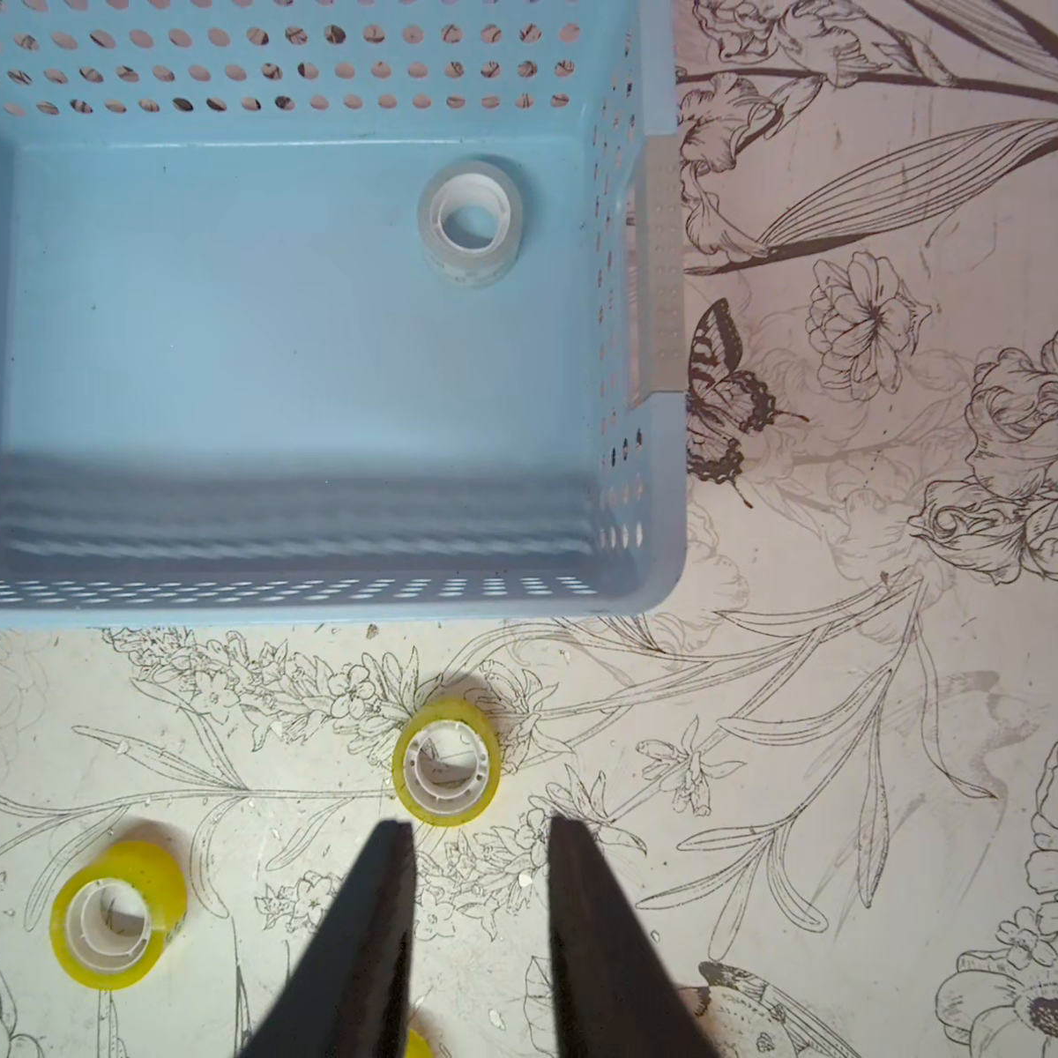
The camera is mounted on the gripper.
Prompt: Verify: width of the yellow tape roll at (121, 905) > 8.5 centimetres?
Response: no

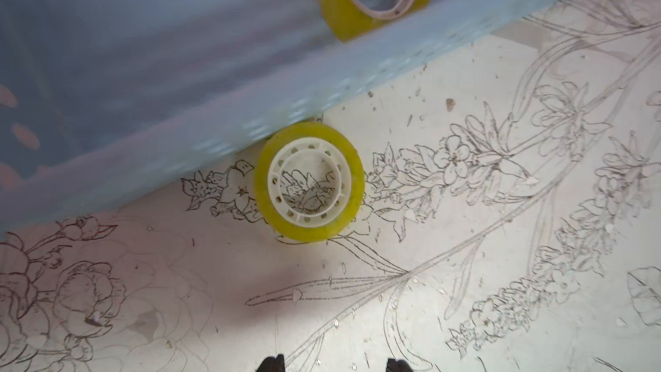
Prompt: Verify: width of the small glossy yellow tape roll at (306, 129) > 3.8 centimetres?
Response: yes

